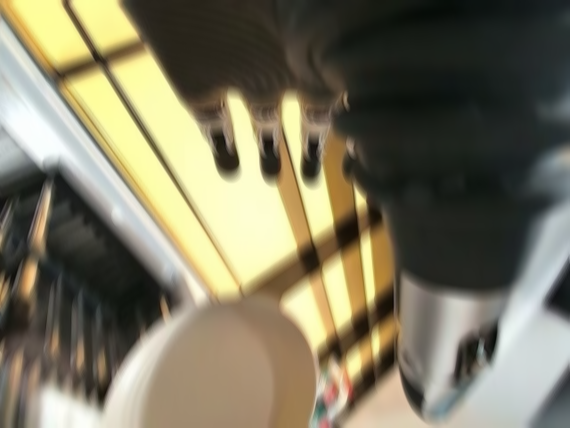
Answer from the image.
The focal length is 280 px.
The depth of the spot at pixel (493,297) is 6 cm.
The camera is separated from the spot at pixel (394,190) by 6 cm.
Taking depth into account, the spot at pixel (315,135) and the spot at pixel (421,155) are 11 cm apart.
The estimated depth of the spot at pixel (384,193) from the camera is 6 cm.
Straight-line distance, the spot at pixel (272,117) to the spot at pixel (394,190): 10 cm.
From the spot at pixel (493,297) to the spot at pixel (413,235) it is 2 cm.
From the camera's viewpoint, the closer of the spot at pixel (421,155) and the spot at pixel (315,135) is the spot at pixel (421,155).
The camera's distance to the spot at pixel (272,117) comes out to 14 cm.
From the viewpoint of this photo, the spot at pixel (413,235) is 6 cm away.
